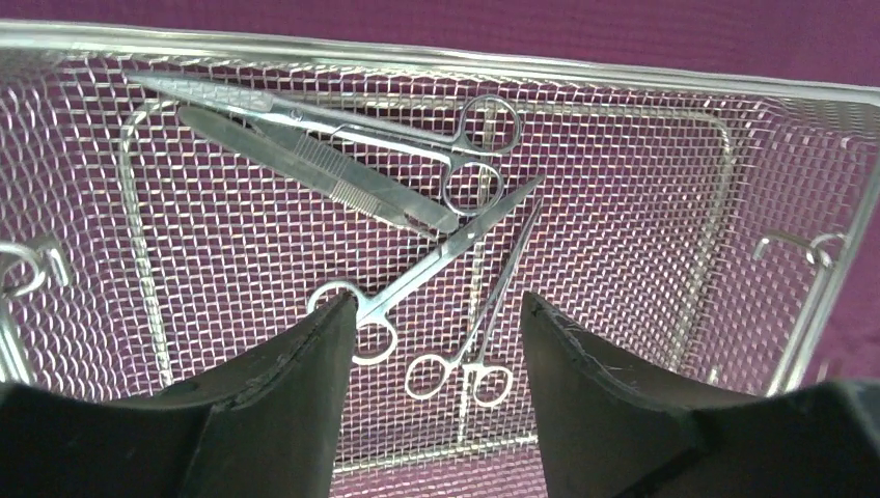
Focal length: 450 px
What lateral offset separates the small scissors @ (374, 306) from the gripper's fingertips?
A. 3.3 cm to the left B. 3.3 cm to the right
A
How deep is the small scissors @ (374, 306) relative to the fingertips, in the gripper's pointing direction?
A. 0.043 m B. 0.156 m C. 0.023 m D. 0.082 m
A
